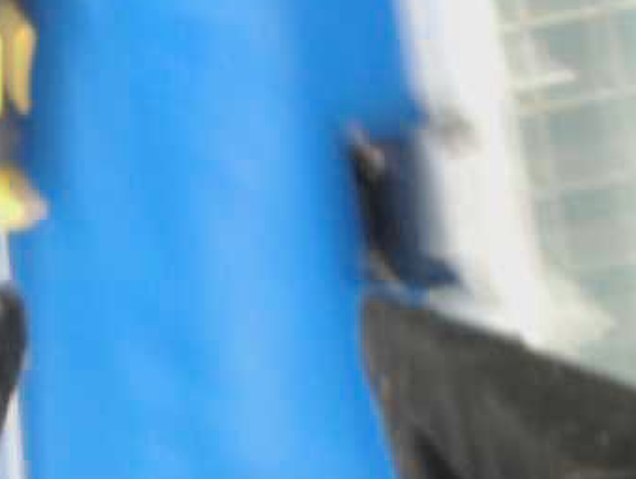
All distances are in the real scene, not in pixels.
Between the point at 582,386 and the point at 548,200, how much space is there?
0.245 metres

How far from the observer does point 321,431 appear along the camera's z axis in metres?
0.338

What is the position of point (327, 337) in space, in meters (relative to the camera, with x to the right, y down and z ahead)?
(0.003, 0.027, 0.338)

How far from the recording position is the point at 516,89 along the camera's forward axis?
35.2cm

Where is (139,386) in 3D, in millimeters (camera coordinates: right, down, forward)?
(-50, 41, 337)

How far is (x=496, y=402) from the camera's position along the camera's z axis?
11.0 centimetres

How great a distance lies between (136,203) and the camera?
334 mm

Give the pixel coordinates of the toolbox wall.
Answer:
[445,138]

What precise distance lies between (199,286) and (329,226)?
0.039m

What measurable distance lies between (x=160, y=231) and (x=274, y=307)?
3.8cm

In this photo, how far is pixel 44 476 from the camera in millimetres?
336

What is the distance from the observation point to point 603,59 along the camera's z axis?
13.95 inches

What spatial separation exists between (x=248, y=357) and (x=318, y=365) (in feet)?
0.063

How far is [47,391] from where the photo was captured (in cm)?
33.5

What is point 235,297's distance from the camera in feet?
1.104
